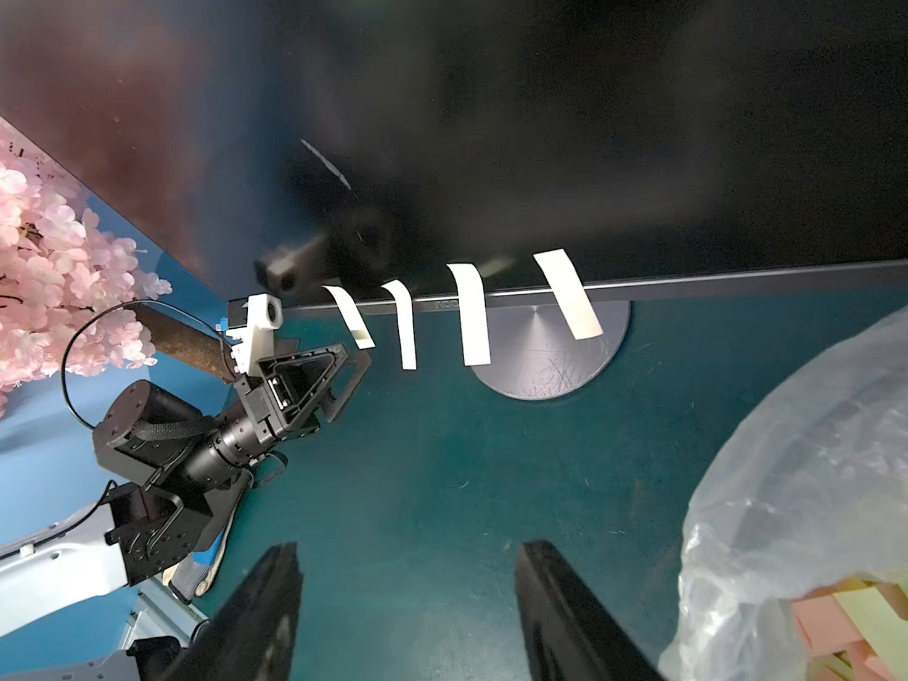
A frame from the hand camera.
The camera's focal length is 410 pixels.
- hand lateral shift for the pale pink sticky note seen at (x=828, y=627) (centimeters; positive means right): 22.2
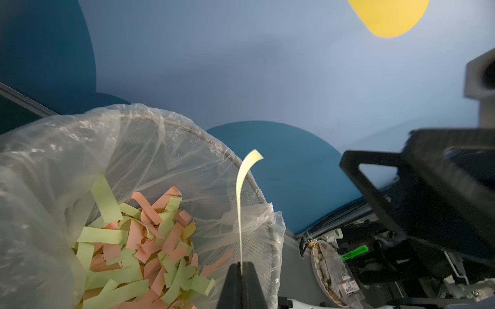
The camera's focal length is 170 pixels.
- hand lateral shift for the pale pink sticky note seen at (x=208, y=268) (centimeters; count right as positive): -5.9
